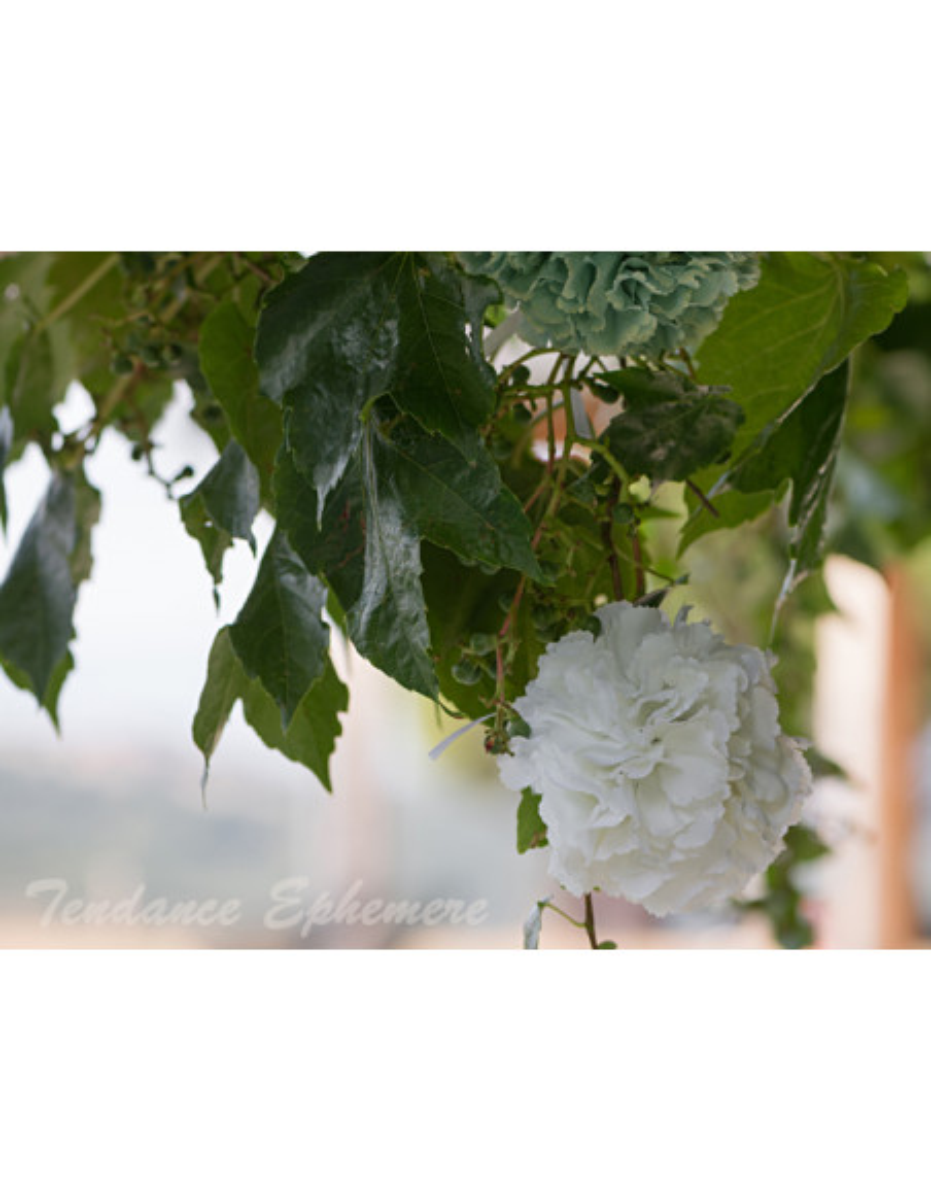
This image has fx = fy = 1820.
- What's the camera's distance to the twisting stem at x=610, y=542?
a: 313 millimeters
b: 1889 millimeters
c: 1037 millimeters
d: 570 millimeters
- d: 570 millimeters
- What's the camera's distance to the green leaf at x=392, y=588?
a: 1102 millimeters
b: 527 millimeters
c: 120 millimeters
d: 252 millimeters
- b: 527 millimeters
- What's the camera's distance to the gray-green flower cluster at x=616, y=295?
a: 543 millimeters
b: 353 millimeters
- a: 543 millimeters
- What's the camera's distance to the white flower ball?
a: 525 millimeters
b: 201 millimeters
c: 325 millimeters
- a: 525 millimeters
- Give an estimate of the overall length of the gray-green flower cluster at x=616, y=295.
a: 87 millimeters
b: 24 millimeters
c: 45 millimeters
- a: 87 millimeters
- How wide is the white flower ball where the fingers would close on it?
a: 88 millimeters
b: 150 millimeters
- a: 88 millimeters
